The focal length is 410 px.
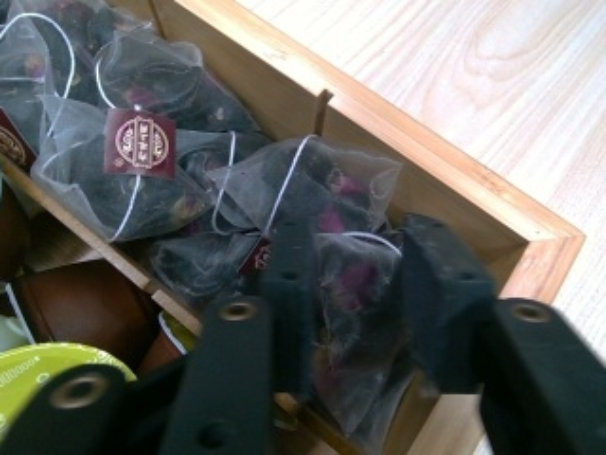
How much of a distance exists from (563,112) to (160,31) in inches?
7.80

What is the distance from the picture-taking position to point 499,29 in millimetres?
226

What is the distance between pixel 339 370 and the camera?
4.15 inches

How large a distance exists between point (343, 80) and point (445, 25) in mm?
145

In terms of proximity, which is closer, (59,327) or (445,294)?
(445,294)

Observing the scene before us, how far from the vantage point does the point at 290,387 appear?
7.7 centimetres

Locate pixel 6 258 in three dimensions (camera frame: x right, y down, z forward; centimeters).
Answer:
(-7.4, 0.8, 10.7)

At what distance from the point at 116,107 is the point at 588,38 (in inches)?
9.93

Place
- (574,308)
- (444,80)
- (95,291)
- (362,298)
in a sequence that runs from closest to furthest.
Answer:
1. (362,298)
2. (95,291)
3. (574,308)
4. (444,80)

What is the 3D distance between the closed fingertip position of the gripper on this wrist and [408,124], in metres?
0.040

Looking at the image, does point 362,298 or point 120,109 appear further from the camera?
point 120,109

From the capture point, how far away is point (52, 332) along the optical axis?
0.364 ft

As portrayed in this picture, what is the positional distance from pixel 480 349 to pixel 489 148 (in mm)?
156

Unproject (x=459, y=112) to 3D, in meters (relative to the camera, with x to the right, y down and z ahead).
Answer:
(0.081, -0.059, 0.207)

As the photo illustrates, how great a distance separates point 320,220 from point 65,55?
3.92 inches

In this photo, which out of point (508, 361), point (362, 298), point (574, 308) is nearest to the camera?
point (508, 361)

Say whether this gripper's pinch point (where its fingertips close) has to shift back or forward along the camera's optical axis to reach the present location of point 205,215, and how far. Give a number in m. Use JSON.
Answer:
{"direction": "forward", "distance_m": 0.027}

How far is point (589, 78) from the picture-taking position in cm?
21.7

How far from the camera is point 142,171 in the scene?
12.6 centimetres

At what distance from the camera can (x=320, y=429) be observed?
0.258 ft

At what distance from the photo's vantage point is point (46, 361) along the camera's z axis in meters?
0.099

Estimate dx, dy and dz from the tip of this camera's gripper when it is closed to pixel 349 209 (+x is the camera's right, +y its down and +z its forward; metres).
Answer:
(-0.001, -0.013, 0.017)

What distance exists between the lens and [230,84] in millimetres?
143

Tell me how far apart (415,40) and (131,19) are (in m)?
0.145

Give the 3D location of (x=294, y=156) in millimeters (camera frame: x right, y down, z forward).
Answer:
(-2, -22, 128)

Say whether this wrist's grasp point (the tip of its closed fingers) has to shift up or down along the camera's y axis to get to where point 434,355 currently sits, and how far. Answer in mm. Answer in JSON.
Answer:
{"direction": "down", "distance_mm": 17}
